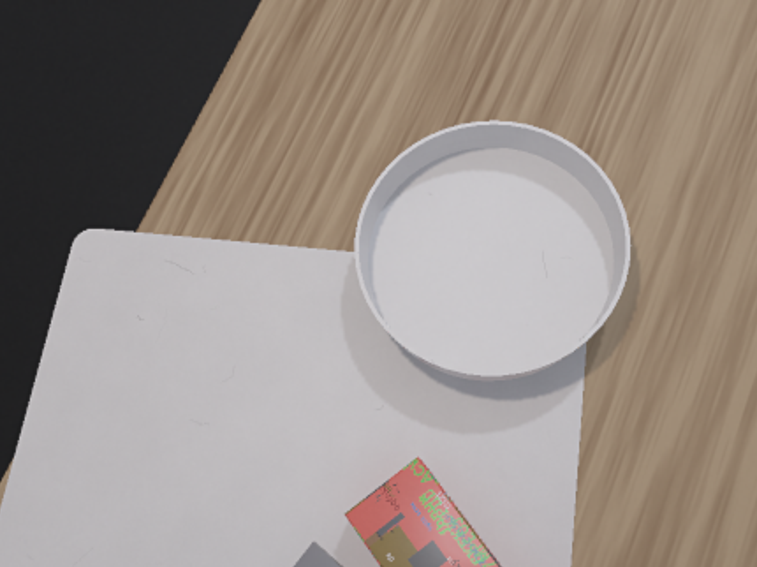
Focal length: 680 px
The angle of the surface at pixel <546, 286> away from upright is 90°.
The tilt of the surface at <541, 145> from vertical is 5°.
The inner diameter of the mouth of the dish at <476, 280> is 11.3 cm.
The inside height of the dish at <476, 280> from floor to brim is 1.8 cm.
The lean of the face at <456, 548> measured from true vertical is 90°.
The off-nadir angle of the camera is 20°.
